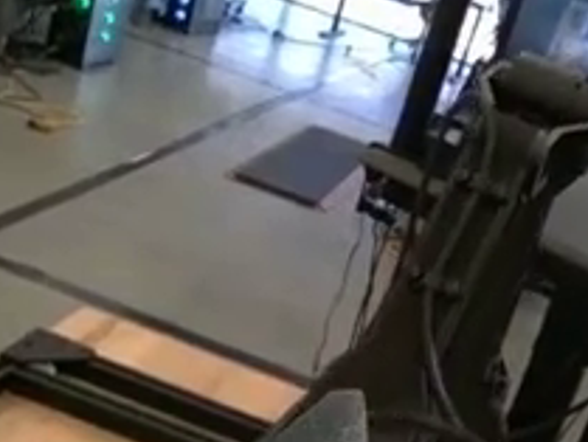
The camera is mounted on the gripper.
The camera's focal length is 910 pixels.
Q: Say which is nearer to the lens: the spot at pixel x=119, y=71 or the spot at pixel x=541, y=389.
A: Closer: the spot at pixel x=541, y=389
Q: Say which is nearer to the lens: the spot at pixel x=15, y=251 or the spot at pixel x=254, y=32.
A: Closer: the spot at pixel x=15, y=251
Q: Tell me the distance from the camera to the spot at pixel x=147, y=105.
A: 5.01m from the camera.
Q: How far do you reckon the spot at pixel x=119, y=71 is from the spot at pixel x=15, y=251?
A: About 2.58m.
Q: how far between the spot at pixel x=541, y=389 and the spot at pixel x=316, y=71
A: Estimated: 4.60m.
Q: From where this photo was taken, how far away is the spot at pixel x=119, y=99?
A: Its depth is about 4.97m.
Q: Give me the range from the camera to the spot at pixel x=316, y=71.
A: 5.66m from the camera.
